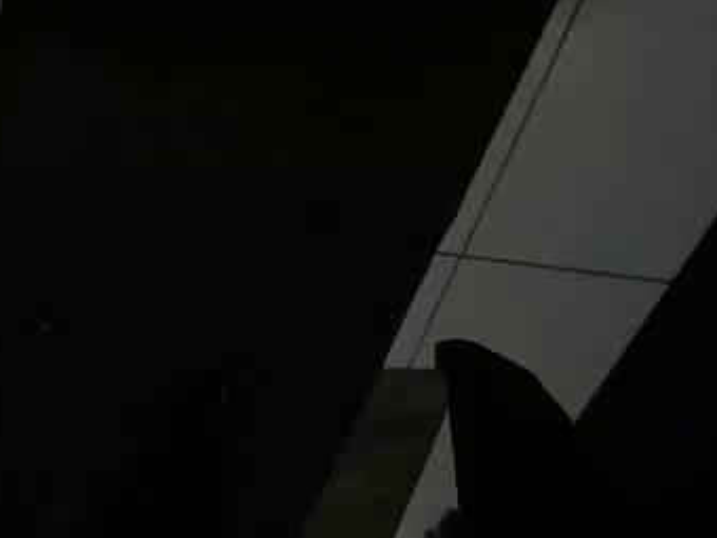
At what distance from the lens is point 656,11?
0.636 metres

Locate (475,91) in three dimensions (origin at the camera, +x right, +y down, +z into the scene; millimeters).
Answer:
(84, -130, 630)

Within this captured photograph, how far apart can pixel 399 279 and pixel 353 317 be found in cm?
5.1

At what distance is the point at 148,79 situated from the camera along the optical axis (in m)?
0.549

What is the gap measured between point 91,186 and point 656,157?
0.448m

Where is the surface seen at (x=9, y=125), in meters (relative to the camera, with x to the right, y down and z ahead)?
(-0.229, -0.095, 0.540)

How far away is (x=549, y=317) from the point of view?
791mm

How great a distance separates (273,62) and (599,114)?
10.42 inches

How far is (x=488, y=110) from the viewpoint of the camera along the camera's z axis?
642 mm

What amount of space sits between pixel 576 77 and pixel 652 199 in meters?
0.150

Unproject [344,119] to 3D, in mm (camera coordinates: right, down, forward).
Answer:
(-10, -108, 611)

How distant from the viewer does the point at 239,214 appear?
630 millimetres

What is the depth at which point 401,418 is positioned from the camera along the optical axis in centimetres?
82.3

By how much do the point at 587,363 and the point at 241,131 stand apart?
43.3cm

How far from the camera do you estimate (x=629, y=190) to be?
0.727 metres

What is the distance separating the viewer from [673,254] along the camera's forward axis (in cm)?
78.4

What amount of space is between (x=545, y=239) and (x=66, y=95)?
1.329ft

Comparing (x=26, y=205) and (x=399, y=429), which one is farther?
(x=399, y=429)

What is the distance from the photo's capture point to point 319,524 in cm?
88.2
